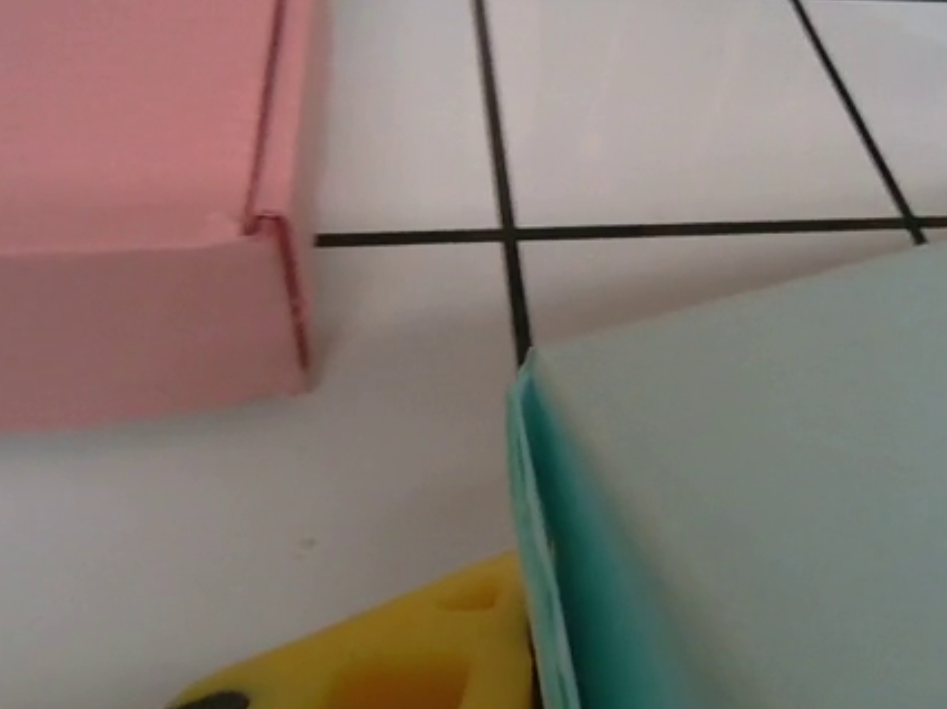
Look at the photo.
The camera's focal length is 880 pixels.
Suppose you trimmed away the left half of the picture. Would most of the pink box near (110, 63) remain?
No.
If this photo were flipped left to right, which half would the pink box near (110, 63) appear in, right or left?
Right.
